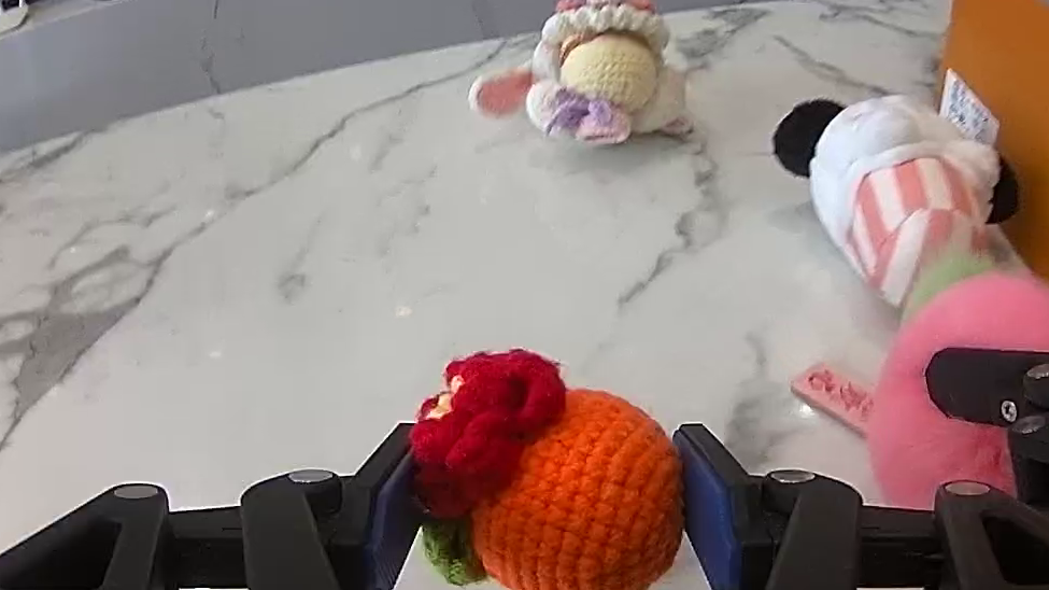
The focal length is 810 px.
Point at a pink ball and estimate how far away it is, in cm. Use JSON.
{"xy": [919, 448], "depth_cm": 18.1}
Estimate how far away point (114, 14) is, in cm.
129.6
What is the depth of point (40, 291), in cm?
35.8
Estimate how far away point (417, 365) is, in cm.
30.3
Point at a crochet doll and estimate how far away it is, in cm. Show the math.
Position in the image: (549, 487)
Opposite edges: (411, 445), (681, 518)
Size in pixels = √((681 − 411)² + (518 − 445)²) = 280 px
Physical size ≈ 4.4 cm
Distance = focal length × physical size / size in pixels = 810 × 4.4 / 280 = 12.7 cm
